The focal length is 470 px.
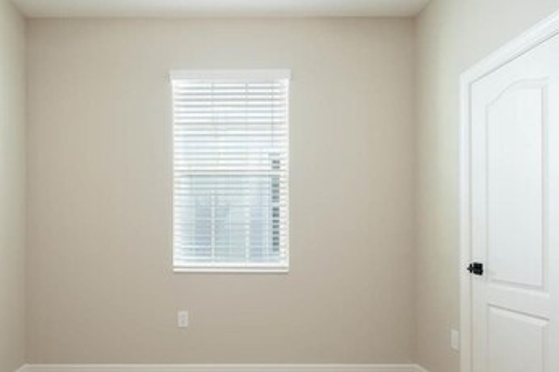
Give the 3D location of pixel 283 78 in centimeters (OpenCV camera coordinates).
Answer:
(1, -82, 379)

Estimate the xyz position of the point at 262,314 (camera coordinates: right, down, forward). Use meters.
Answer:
(-0.14, 1.02, 3.62)

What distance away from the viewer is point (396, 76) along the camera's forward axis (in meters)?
3.89

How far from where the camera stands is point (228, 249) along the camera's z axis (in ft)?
12.1

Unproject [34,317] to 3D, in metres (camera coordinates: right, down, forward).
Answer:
(-1.92, 1.03, 3.45)

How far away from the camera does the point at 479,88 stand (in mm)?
3051

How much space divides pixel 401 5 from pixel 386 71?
47 cm

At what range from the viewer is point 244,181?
3763mm

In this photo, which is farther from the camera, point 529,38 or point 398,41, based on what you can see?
point 398,41

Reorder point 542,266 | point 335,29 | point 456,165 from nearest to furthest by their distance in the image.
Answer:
point 542,266 < point 456,165 < point 335,29

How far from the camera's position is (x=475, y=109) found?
10.1 feet

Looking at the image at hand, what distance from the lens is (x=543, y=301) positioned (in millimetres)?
2356

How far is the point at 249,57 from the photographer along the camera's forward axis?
12.4 ft

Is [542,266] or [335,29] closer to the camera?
[542,266]

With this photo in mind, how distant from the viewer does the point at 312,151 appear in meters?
3.76

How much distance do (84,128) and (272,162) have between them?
4.88 feet

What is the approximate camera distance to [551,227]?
234 centimetres

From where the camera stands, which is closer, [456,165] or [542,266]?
[542,266]

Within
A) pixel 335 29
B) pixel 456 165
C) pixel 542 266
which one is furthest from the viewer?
pixel 335 29

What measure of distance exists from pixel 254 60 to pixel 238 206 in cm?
114

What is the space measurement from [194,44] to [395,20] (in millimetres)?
1574

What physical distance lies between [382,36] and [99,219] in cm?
263

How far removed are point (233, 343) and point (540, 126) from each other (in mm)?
2482
